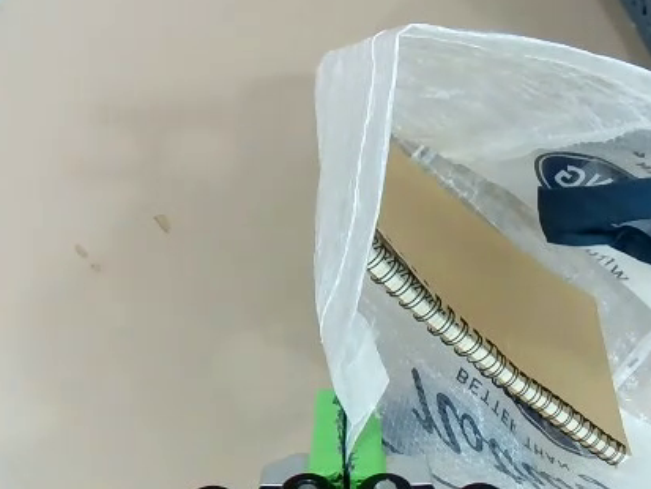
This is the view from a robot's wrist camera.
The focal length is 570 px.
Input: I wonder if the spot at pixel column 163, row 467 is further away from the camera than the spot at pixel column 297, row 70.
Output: Yes
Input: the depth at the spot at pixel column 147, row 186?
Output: That's 34.3 centimetres.
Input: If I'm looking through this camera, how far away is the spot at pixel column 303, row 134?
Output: It's 34.1 centimetres away.
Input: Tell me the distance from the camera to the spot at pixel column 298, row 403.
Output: It's roughly 37.9 centimetres from the lens.
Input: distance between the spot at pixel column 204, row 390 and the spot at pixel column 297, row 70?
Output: ~21.7 centimetres
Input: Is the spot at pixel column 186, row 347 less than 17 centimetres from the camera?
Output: No
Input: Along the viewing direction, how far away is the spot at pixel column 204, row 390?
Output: It's about 37.4 centimetres away.
